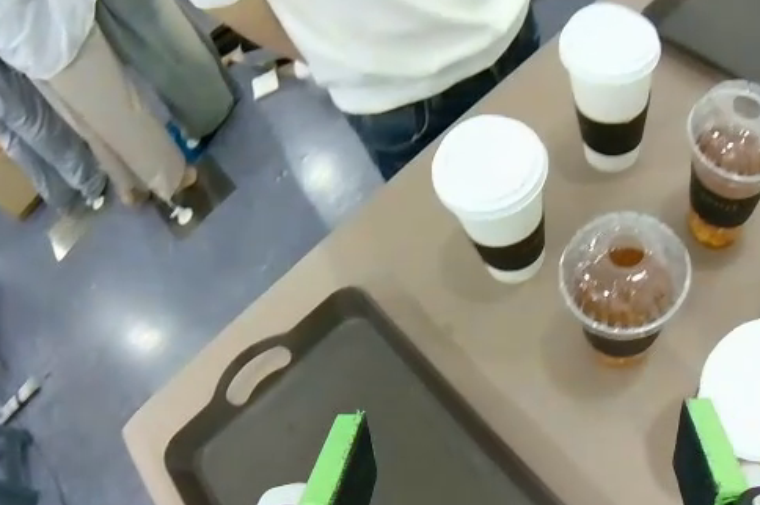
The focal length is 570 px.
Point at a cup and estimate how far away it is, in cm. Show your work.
Pixel: (492, 163)
Edges: (439, 196), (542, 200)
Span in pixels = √((542 − 439)² + (200 − 196)²) = 103 px
Real span ≈ 8.3 cm
Depth = focal length × real span / span in pixels = 570 × 8.3 / 103 = 45.9 cm
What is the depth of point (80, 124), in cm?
167.6
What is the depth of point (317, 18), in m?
0.63
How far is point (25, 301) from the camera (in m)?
2.13
